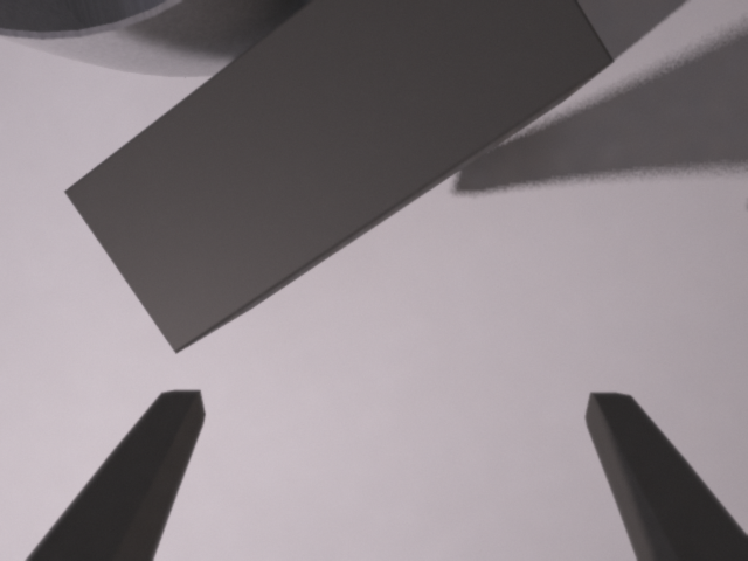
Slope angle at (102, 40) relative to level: 90°
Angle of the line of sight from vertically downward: 11°
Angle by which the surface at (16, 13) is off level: 85°
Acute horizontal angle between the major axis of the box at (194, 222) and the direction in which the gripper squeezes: 33°
